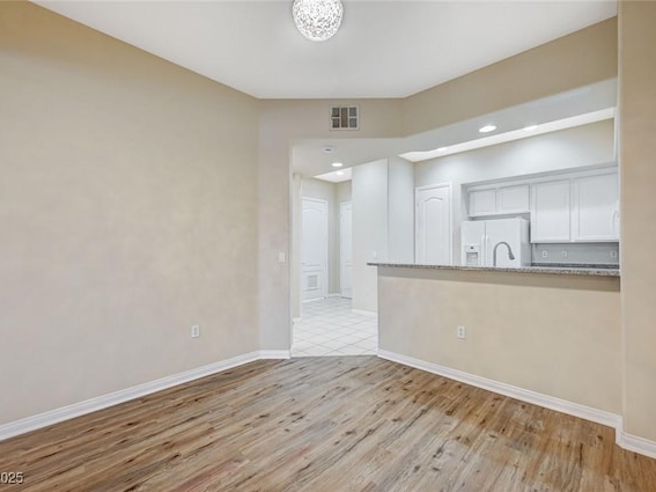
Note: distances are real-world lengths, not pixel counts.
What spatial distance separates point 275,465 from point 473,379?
1.95 meters

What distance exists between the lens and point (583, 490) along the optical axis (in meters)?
1.63

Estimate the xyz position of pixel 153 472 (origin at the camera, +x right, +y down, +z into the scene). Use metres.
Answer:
(-0.98, 1.27, 1.78)

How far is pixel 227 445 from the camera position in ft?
6.67

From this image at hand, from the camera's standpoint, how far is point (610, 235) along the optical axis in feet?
13.8

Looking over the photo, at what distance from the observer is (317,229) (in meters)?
7.57

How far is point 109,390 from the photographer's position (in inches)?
99.1

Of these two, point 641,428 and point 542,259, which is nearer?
point 641,428

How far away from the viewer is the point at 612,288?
2.23 meters

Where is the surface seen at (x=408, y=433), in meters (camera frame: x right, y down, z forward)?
(0.55, 1.27, 2.15)

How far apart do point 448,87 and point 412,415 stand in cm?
301

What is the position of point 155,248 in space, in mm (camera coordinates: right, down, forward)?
(-1512, 20, 2788)

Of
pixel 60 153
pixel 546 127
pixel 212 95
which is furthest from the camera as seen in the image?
pixel 546 127

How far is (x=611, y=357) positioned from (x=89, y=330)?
382 cm

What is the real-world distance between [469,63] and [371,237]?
10.9 ft

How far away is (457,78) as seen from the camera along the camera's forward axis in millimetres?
3095

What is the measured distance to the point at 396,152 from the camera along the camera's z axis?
406 cm

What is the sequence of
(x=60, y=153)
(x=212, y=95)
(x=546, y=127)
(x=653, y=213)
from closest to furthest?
1. (x=653, y=213)
2. (x=60, y=153)
3. (x=212, y=95)
4. (x=546, y=127)

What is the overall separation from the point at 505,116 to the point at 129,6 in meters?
3.15

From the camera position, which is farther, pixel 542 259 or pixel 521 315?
pixel 542 259

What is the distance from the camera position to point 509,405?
2.51 m

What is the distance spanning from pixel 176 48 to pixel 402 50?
1897 mm

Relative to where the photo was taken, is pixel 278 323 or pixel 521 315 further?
pixel 278 323
